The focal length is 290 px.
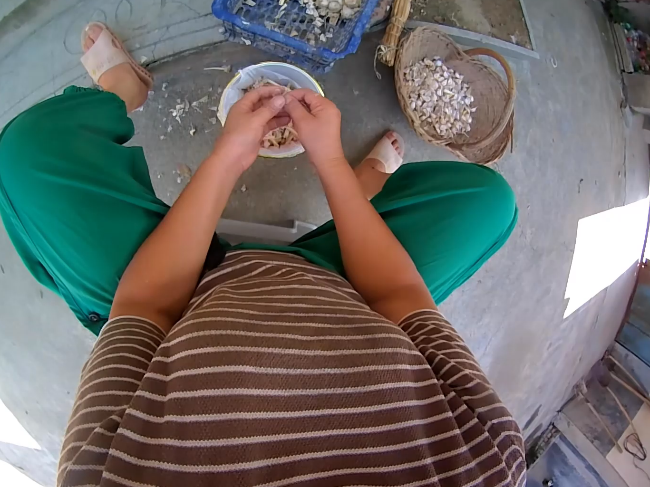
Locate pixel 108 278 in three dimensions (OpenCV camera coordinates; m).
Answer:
(-0.241, 0.037, 0.261)

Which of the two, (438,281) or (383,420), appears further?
(438,281)

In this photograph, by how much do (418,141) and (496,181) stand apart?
1.737ft

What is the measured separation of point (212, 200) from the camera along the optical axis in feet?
1.095

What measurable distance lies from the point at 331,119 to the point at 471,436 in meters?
0.390

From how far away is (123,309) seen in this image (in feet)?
0.853

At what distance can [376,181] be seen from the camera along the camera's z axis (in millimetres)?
696

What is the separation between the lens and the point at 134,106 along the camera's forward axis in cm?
45.7

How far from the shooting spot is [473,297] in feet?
3.670

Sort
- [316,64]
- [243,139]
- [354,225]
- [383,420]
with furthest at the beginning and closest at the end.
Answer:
[316,64], [354,225], [243,139], [383,420]

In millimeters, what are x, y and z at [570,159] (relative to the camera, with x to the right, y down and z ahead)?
(1345, -467, 1135)

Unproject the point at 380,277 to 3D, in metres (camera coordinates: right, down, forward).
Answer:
(0.072, 0.043, 0.374)

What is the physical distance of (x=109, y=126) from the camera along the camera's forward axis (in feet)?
0.971

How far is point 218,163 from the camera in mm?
327

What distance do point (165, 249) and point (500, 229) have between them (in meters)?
0.450

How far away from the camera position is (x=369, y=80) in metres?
0.739

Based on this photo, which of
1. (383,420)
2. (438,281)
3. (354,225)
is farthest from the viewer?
(438,281)

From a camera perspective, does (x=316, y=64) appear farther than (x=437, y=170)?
Yes

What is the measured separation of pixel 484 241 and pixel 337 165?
24.3cm

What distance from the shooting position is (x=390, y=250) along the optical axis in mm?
382

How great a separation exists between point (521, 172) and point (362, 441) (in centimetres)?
125.1

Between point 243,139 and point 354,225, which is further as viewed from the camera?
point 354,225

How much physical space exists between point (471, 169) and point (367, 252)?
20.9cm
